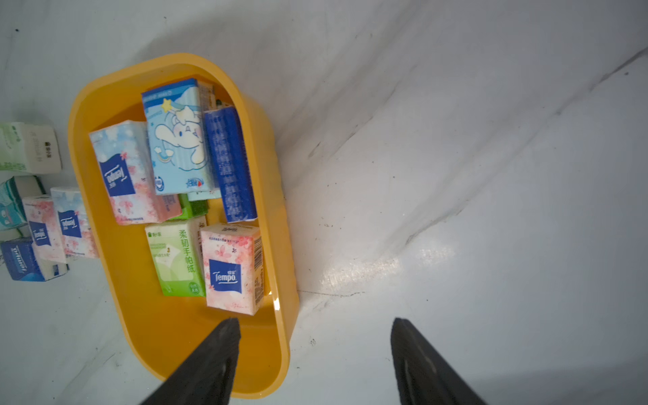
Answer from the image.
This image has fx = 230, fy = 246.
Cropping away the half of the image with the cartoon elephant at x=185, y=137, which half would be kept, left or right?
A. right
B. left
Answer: A
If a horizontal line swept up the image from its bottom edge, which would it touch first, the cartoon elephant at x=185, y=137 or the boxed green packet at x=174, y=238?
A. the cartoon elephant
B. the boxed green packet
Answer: B
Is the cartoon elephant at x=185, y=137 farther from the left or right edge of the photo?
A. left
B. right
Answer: B
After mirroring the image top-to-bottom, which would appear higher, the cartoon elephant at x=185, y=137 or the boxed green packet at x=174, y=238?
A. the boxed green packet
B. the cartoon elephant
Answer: A
